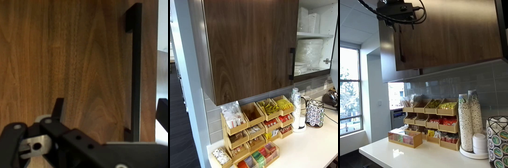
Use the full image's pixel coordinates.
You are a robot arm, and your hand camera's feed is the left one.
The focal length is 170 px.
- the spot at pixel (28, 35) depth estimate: 233 millimeters
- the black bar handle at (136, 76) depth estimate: 231 millimeters
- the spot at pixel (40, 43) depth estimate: 236 millimeters
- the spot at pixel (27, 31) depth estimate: 232 millimeters
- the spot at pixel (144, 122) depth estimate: 268 millimeters
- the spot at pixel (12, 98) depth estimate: 230 millimeters
